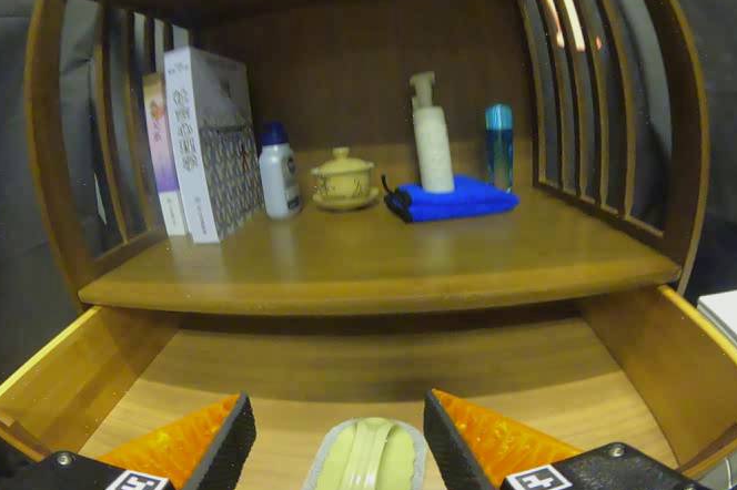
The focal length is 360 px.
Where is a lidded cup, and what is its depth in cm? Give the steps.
Position in the image: (344, 177)
Edges: (311, 180), (372, 178)
Span in pixels = sqrt((372 - 311)**2 + (180 - 178)**2) = 61 px
Real span ~ 7.7 cm
Distance from the camera = focal length * real span / span in pixels = 360 * 7.7 / 61 = 45.4 cm
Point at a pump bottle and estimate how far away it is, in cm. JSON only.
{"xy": [432, 135], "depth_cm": 43.7}
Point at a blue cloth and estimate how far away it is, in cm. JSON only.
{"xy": [453, 198], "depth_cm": 39.2}
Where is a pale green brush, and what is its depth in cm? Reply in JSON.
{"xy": [362, 478], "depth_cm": 17.1}
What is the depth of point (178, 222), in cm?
43.4
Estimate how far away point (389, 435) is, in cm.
20.5
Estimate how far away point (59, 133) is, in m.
0.25
